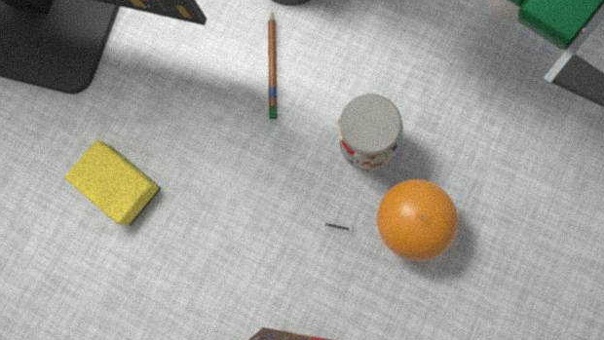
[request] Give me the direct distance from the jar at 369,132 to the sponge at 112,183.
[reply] 0.294 m
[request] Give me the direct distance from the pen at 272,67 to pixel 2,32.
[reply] 0.347 m
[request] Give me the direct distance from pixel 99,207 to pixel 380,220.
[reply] 0.308 m
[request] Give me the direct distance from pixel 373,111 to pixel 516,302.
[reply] 0.262 m
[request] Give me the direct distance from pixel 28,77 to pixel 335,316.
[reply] 0.467 m
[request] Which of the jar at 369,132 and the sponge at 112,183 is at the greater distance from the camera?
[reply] the sponge
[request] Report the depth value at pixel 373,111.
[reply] 0.489 m
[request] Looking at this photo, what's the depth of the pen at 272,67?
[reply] 0.599 m
